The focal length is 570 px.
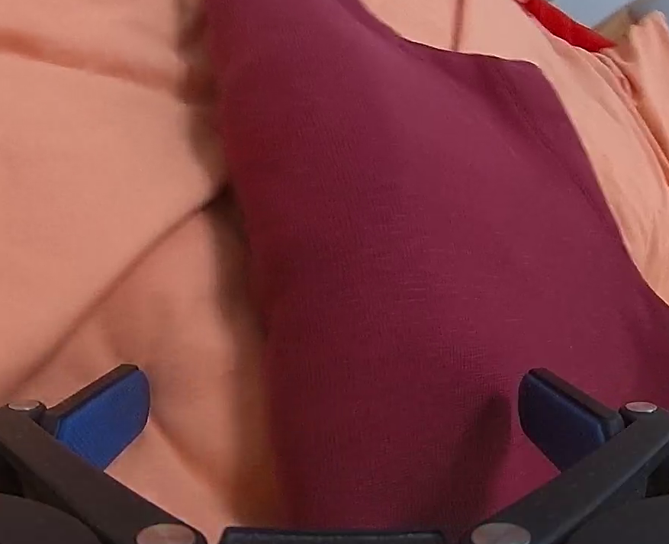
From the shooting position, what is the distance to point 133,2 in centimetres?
19.6

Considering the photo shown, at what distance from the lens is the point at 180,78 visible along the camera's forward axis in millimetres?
204

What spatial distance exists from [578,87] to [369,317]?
480 mm

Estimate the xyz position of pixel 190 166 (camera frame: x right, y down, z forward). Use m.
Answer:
(-0.049, -0.035, 0.185)

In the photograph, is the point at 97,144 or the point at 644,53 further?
the point at 644,53

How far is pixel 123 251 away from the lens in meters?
0.154

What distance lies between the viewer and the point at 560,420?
0.385 ft

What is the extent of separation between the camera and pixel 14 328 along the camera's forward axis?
0.412ft

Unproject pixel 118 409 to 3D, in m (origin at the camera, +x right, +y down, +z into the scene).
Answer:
(-0.049, 0.032, 0.120)

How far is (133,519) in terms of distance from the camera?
0.065 metres

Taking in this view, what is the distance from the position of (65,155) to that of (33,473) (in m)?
0.112

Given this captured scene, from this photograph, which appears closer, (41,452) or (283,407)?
(41,452)

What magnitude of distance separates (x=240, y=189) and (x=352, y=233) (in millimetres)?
40

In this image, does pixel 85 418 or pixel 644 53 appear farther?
pixel 644 53

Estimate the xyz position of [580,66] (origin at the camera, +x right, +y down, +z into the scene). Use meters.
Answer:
(0.307, -0.251, 0.628)

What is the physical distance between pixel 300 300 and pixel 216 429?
4.3 centimetres

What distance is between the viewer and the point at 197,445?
14.6cm

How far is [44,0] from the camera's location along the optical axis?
0.171 meters

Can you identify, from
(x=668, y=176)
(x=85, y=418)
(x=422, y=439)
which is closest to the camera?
(x=85, y=418)

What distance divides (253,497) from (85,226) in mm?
89

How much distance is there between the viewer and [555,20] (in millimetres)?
1205

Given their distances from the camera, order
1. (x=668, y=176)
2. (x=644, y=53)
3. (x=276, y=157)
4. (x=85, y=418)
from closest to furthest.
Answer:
(x=85, y=418), (x=276, y=157), (x=668, y=176), (x=644, y=53)

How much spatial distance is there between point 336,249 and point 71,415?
0.277ft
